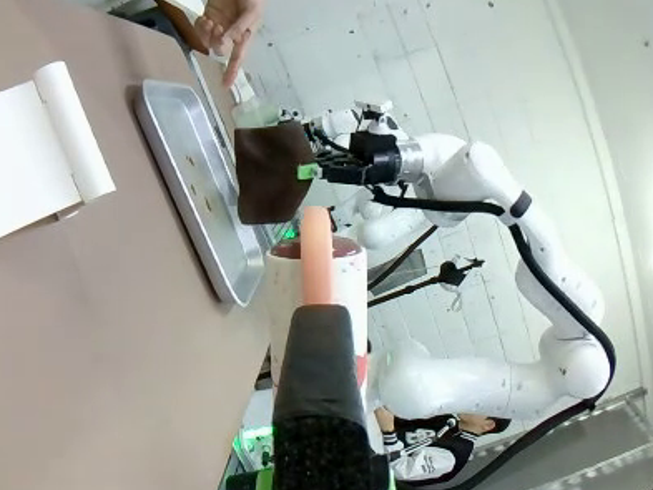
(1) Give the 3D distance separating the spot at pixel [402, 306] and the spot at pixel [318, 82]. Measure in centimetres.
Solution: 154 cm.
(2) What is the Euclidean distance between the spot at pixel [645, 273] and the spot at pixel [166, 203]? Measure in centimetres.
Solution: 353 cm.
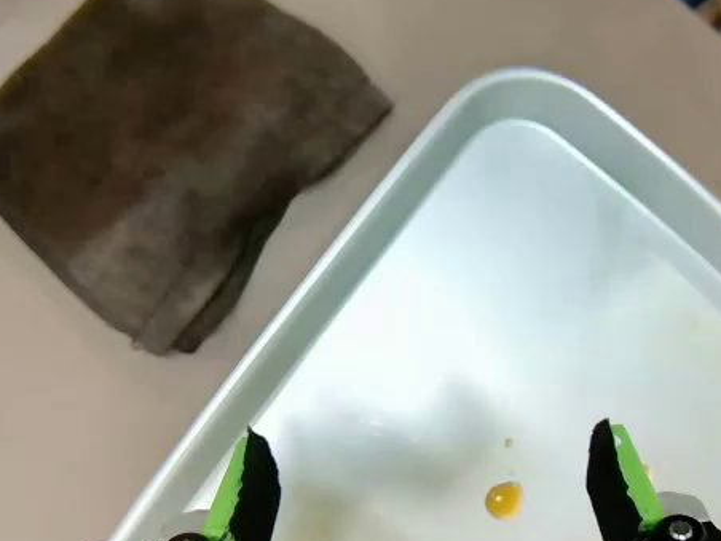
(3) Give the 3D distance separating the metal tray located at [383, 219] and the spot at pixel [157, 339]. Measure in centimetres.
Solution: 11 cm.
(4) What is the Euclidean distance between the spot at pixel [369, 244] and the spot at pixel [271, 24]? Measure in centimetres.
Solution: 12 cm.
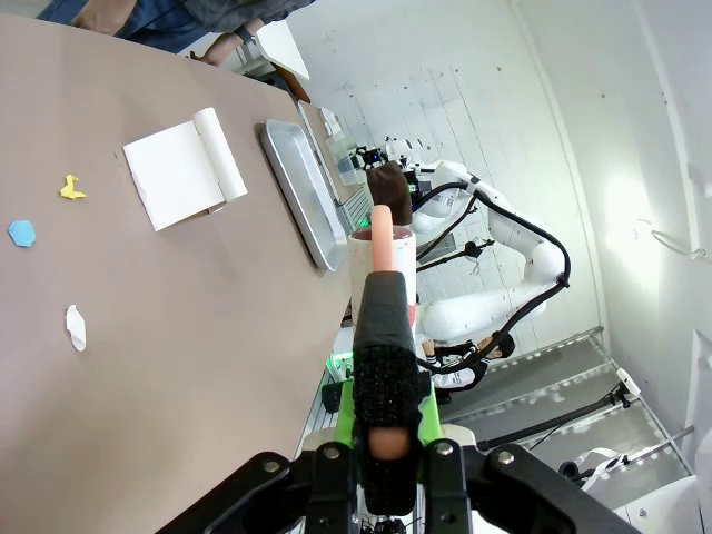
(5) Give the 3D distance separating the spot at pixel [488, 92] and the spot at pixel [328, 278]. Measure in centimetres.
Solution: 322 cm.
(6) What is the Euclidean distance between the spot at pixel [530, 37] and the spot at pixel [35, 452]? Measure in centimetres.
Solution: 411 cm.
